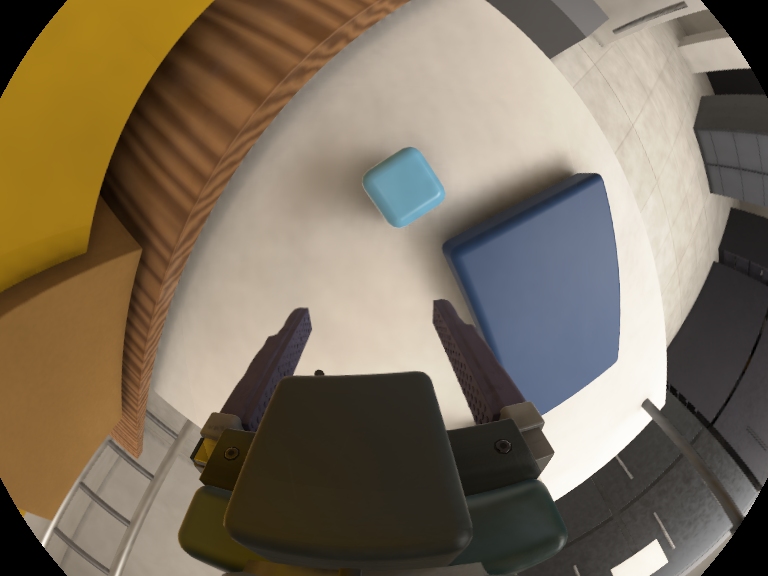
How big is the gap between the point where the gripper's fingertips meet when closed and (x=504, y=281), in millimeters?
148

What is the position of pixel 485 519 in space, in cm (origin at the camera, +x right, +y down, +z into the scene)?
(1.9, 4.4, 3.2)

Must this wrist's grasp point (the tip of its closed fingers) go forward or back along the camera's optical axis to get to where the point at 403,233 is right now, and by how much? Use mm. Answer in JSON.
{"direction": "forward", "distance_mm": 101}

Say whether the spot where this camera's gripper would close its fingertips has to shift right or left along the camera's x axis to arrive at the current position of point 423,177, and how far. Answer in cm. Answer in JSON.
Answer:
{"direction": "right", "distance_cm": 3.6}

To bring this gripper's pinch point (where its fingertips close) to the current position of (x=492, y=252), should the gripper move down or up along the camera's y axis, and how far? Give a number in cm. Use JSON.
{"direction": "up", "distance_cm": 5.1}

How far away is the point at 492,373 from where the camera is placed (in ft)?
0.29

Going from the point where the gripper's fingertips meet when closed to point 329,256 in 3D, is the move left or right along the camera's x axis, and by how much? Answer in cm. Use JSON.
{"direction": "left", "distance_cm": 5.0}

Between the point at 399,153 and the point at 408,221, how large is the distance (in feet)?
0.16

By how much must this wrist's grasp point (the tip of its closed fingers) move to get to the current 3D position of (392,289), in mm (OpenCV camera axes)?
(18, -16, 122)

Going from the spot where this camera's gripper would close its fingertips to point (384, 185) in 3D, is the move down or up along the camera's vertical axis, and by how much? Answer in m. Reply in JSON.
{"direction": "up", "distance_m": 0.088}

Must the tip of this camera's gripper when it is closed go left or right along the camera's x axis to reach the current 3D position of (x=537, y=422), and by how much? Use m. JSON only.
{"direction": "right", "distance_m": 0.056}

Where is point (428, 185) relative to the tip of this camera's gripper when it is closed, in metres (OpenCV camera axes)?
(0.039, -0.089, 0.000)

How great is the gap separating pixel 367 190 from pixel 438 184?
0.05 meters

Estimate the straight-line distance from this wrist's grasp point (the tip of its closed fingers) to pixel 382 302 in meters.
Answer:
0.13

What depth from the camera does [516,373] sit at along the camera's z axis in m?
0.28

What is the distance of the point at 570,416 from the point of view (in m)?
0.41

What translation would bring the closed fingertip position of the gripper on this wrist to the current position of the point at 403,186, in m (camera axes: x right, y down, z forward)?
(0.022, -0.088, 0.000)

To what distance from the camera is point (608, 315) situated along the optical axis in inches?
10.34

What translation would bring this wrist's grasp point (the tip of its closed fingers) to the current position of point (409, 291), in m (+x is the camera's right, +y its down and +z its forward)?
(0.037, -0.014, 0.124)
